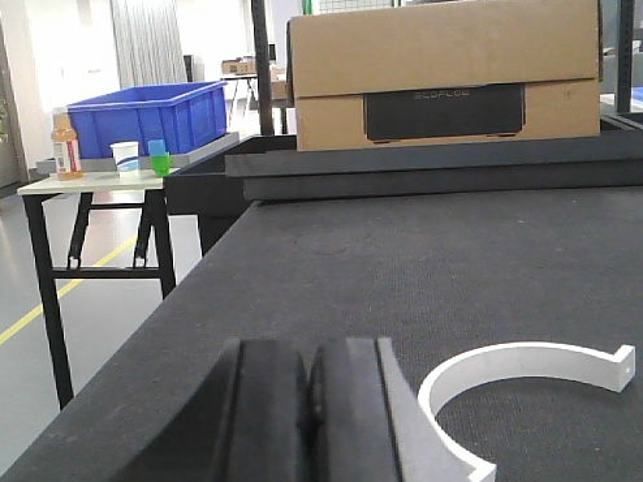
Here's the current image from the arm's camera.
the blue bin seen at 147,116 to the surface at 439,166 dist ... 0.885 m.
camera-to-surface at 72,141 distance ... 1.512 m.
camera range to the blue bin seen at 147,116 ... 1.598 m.
depth diff the side table seen at 91,184 - the surface at 78,446 ... 1.045 m.
the surface at 292,47 z-depth ... 1.010 m.
measured depth of the surface at 231,416 ... 0.089 m.
lens-to-surface at 534,321 distance ... 0.568 m.
